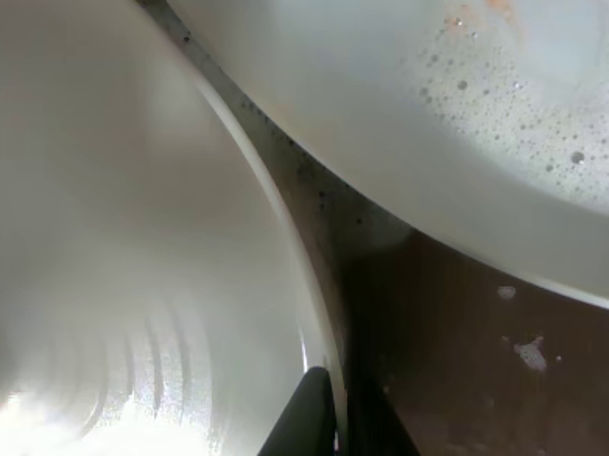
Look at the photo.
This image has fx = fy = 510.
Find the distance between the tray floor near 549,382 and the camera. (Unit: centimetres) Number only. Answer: 8.7
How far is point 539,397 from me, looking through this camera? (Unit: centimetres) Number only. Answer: 8.9
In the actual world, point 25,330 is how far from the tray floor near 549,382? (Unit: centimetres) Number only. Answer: 11.4
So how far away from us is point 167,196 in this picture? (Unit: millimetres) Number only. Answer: 101
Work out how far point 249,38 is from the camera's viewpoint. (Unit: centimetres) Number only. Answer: 6.8
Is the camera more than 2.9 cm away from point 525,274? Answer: Yep
